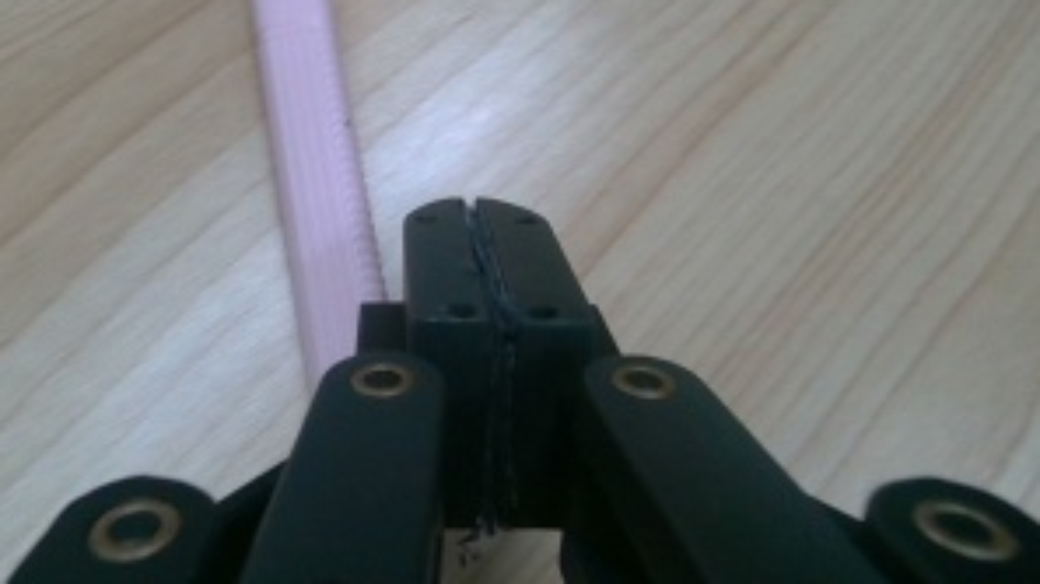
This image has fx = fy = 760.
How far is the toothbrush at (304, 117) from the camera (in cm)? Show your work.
True size ≈ 1.3 cm
Opposite edges: (269, 123), (349, 111)
Apparent size = √((349 − 269)² + (123 − 111)²) = 81 px
Distance = focal length × true size ÷ apparent size = 760 × 1.3 ÷ 81 = 12.2 cm
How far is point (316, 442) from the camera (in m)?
0.065
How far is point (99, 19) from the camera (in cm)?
12.3
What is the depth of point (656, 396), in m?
0.072
